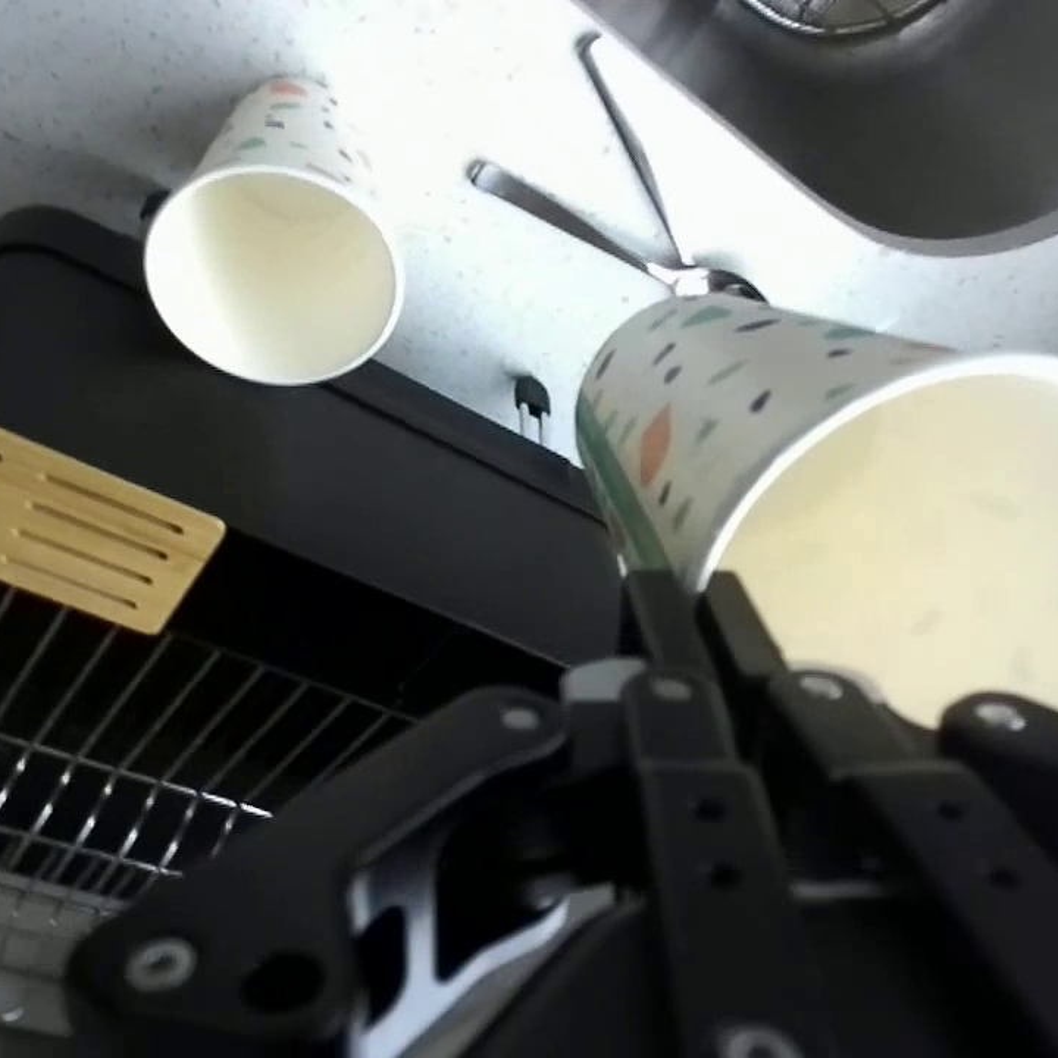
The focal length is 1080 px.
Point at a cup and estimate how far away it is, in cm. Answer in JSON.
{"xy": [271, 247], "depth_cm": 42.2}
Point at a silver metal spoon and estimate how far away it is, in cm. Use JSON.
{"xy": [584, 229], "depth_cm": 48.5}
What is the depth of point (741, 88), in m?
0.537
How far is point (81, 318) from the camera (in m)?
0.377
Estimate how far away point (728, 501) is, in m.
0.160
